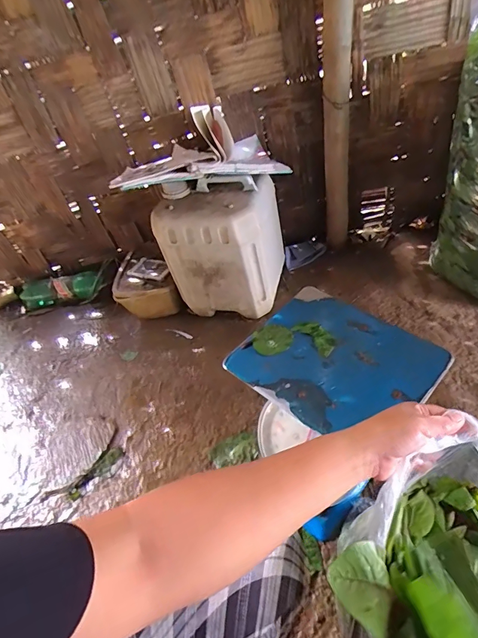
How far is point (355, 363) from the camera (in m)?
0.633
